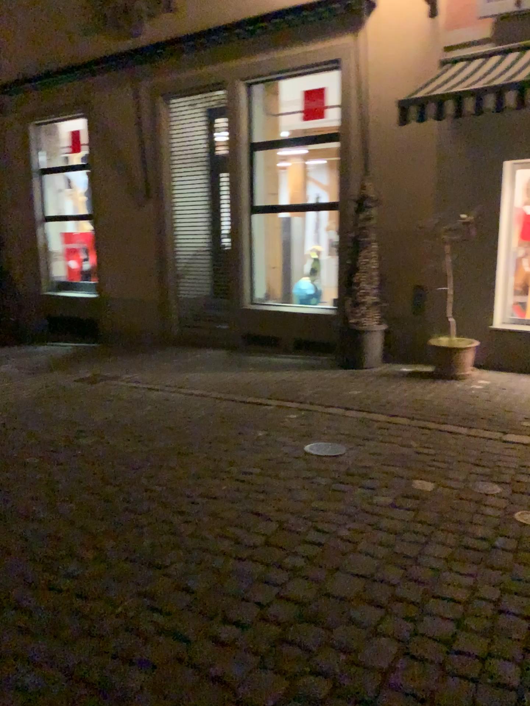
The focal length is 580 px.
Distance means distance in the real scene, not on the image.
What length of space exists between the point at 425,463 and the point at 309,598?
5.95ft

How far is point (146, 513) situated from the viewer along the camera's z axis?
3111 millimetres

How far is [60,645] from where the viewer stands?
2.04 m

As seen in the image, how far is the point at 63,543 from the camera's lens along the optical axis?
278cm

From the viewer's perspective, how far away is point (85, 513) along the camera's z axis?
3111 millimetres

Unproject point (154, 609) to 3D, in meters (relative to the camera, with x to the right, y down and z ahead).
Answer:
(-0.42, 1.02, 2.24)

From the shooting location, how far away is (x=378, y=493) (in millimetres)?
3373

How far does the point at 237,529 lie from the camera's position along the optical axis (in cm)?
291

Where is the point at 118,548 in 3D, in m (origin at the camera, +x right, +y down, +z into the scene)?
(-0.68, 0.95, 2.71)

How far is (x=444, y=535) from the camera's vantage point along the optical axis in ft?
9.47

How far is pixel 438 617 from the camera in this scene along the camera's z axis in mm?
2205

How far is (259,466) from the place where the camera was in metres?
3.82

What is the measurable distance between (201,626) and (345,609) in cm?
55

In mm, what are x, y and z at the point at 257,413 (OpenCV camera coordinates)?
(-60, 578, 4914)

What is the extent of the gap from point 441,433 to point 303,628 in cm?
268

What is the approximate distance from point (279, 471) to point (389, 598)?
57.8 inches
